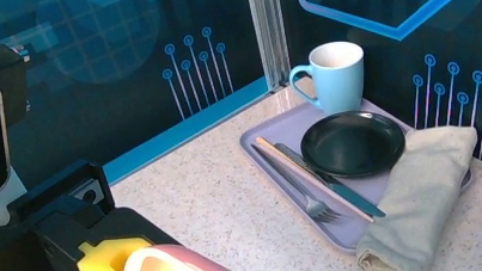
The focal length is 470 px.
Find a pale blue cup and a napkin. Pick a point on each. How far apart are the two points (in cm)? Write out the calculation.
Pale blue cup: at (336, 62), depth ≈ 74.7 cm
Napkin: at (397, 245), depth ≈ 52.2 cm
Difference across the image ≈ 24.6 cm
Depth difference = 74.7 - 52.2 = 22.5 cm
Total distance = sqrt(difference across the image^2 + depth difference^2) = sqrt(24.6^2 + 22.5^2) = 33.3 cm
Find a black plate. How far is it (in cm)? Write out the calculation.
Location: (352, 143)
Edges: (300, 144), (404, 144)
Size in pixels = 404 - 300 = 104 px
Physical size ≈ 15.0 cm
Depth = focal length * physical size / size in pixels = 470 * 15.0 / 104 = 67.8 cm
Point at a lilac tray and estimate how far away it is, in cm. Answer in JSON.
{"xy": [286, 128], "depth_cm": 75.9}
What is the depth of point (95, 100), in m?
0.734
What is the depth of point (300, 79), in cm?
88.8
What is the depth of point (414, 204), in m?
0.567
